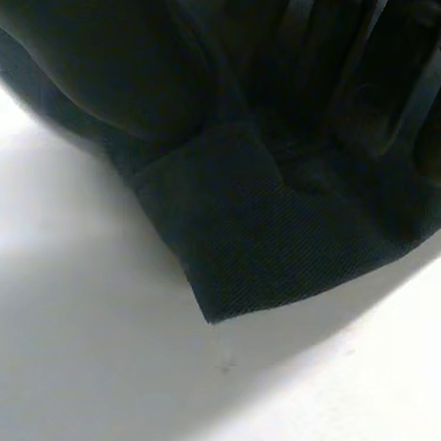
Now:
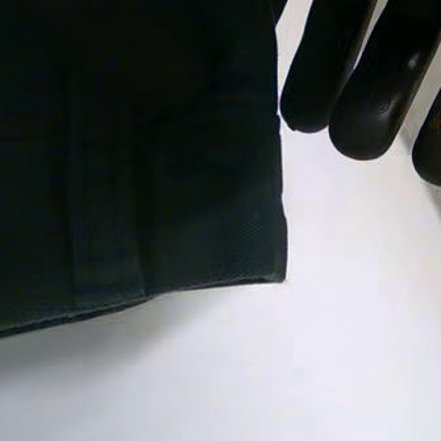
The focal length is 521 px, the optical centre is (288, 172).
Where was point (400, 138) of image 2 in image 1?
out of view
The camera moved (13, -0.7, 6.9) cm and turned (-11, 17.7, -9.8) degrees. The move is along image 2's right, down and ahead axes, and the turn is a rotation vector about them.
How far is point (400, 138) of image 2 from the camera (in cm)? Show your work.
Same point in image 1: out of view, so can't triangulate
Depth by eye ≈ 60.4 cm
